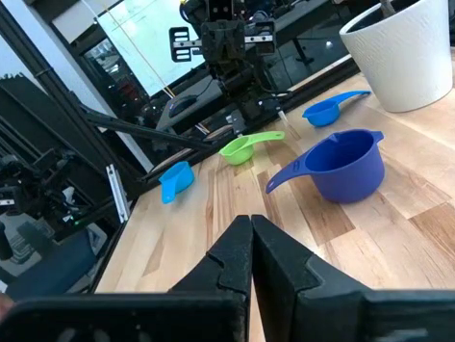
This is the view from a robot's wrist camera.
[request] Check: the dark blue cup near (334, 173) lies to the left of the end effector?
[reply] No.
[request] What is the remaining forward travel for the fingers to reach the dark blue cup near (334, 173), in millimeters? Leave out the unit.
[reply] 221
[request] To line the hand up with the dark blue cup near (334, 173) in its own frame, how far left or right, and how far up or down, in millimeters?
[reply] right by 110, then down by 62
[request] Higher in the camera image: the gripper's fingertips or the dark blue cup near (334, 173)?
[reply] The dark blue cup near (334, 173).
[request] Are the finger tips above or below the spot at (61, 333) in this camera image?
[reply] Above.
